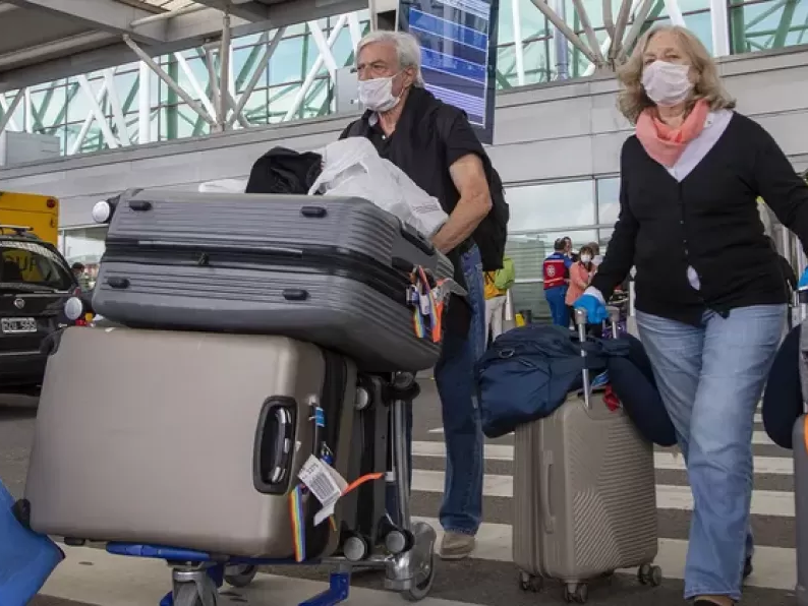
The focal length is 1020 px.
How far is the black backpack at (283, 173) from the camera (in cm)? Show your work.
Endpoints: (250, 169), (321, 171)
Real size ≈ 21.1 cm
Size in pixels = √((321 − 250)² + (171 − 169)²) = 71 px
Distance = focal length × real size / size in pixels = 1020 × 21.1 / 71 = 303.1 cm
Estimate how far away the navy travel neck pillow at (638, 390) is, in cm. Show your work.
Endpoints: (621, 334), (664, 446)
Real size ≈ 39.8 cm
Size in pixels = √((664 − 621)² + (446 − 334)²) = 120 px
Distance = focal length × real size / size in pixels = 1020 × 39.8 / 120 = 338.3 cm
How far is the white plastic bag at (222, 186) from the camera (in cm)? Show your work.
Endpoints: (198, 185), (246, 185)
Real size ≈ 13.5 cm
Size in pixels = 246 − 198 = 48 px
Distance = focal length × real size / size in pixels = 1020 × 13.5 / 48 = 286.9 cm
